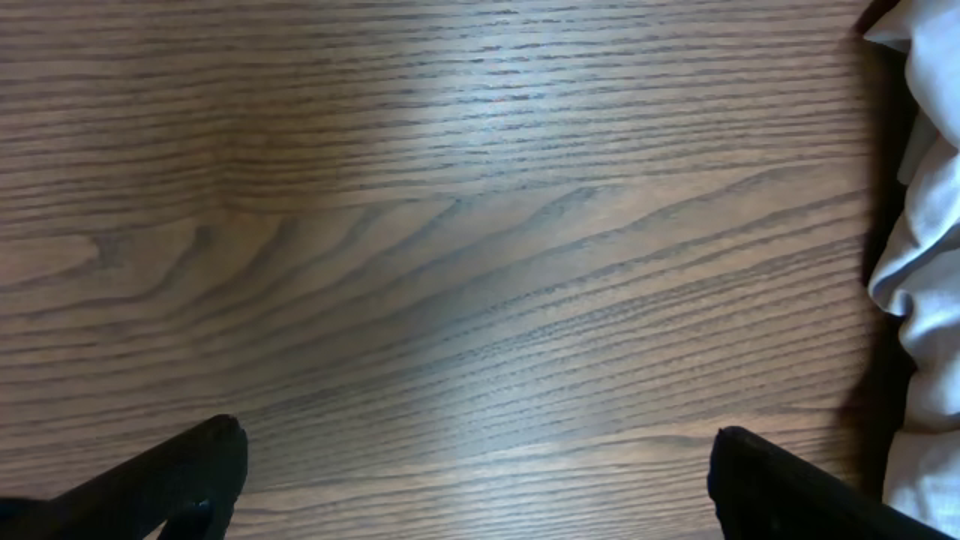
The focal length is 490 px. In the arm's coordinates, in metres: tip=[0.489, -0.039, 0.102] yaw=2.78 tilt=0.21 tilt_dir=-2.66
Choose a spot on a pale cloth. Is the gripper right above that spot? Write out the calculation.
Pale cloth: at (915, 284)
Spot straight below the gripper: (442, 276)
Gap right in the picture ~ 0.211 m
Gap up in the picture ~ -0.008 m
Picture right, in the arm's axes = (cos(yaw), sin(yaw)) = (cos(2.78), sin(2.78)) = (-0.935, 0.354)
Picture up, in the arm's axes = (-sin(yaw), cos(yaw)) = (-0.354, -0.935)
Move = gap right * picture right + gap up * picture up = 0.211 * (-0.935, 0.354) + (-0.008) * (-0.354, -0.935) = (-0.194, 0.082) m
Target = tip + move = (0.489, -0.039) + (-0.194, 0.082) = (0.295, 0.043) m
Distance to move = sqrt((-0.194)**2 + 0.082**2) = 0.211 m
Lined up (within 0.02 m)? 0.211 >= 0.02, so no
